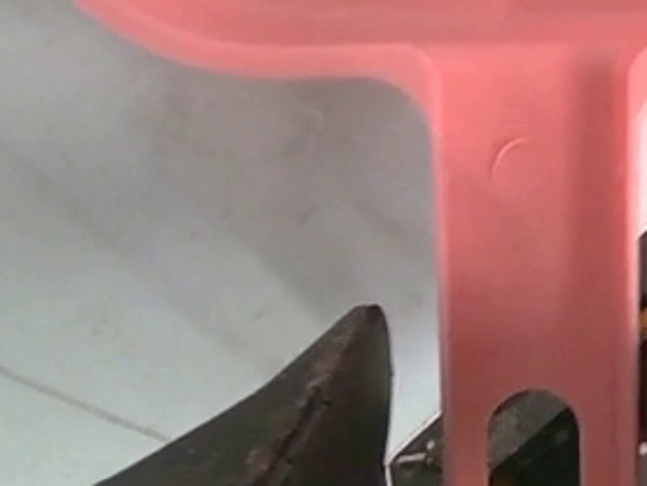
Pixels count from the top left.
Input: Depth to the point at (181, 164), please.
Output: 17 cm
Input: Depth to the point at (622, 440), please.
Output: 13 cm
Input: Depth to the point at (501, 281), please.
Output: 13 cm
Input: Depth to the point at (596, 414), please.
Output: 13 cm
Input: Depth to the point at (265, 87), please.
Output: 16 cm
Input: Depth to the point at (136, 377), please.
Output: 18 cm
